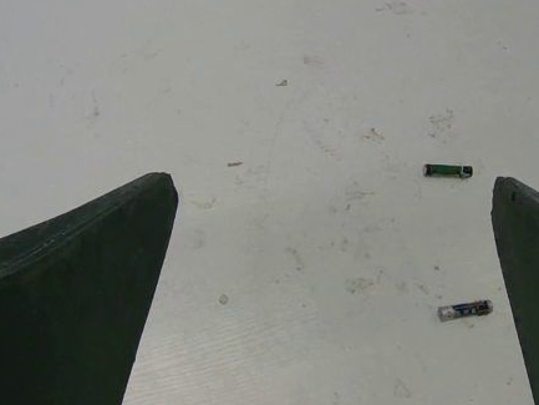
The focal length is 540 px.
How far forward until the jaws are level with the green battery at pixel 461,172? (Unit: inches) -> 7.4
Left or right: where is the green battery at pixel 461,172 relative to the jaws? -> right
